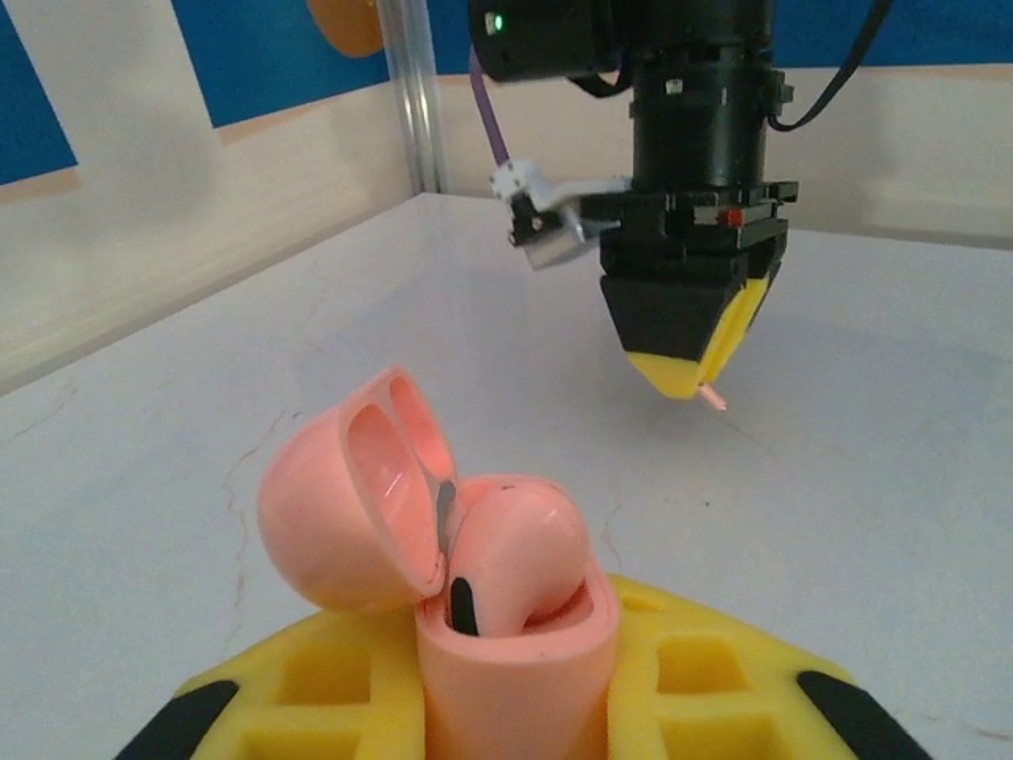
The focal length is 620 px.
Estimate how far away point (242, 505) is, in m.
0.32
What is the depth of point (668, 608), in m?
0.07
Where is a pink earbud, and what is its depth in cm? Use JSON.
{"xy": [518, 539], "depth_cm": 6.5}
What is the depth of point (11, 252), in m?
0.46
